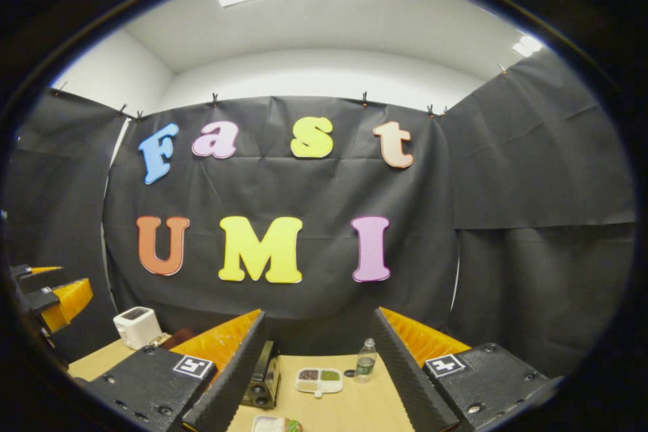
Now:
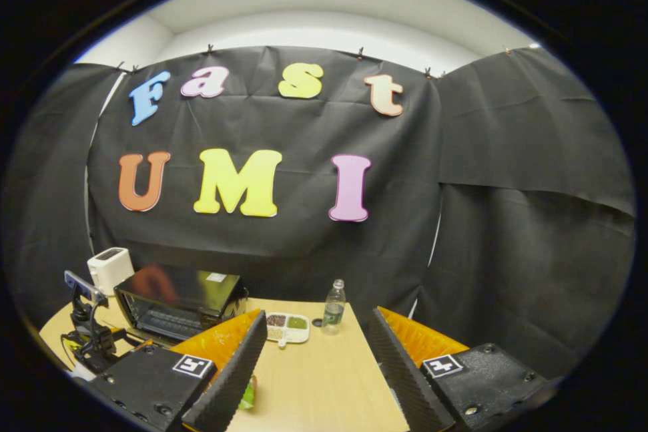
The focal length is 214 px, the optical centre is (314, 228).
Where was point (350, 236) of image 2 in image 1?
[374, 292]
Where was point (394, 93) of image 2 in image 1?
[402, 142]
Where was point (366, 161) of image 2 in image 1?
[384, 221]
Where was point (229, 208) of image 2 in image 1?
[255, 276]
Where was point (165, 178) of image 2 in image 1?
[187, 245]
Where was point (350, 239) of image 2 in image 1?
[375, 295]
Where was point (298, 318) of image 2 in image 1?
[330, 371]
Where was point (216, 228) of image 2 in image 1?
[243, 294]
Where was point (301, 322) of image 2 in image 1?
[334, 375]
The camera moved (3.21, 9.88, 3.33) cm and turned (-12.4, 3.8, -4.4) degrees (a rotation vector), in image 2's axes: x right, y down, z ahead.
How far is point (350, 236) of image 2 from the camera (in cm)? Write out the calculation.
Match in image 1: (374, 292)
Lens distortion: too large to triangulate
Depth ≈ 82.5 cm
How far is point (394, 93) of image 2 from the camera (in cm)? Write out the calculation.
Match in image 1: (402, 142)
Lens distortion: too large to triangulate
Depth ≈ 74.8 cm
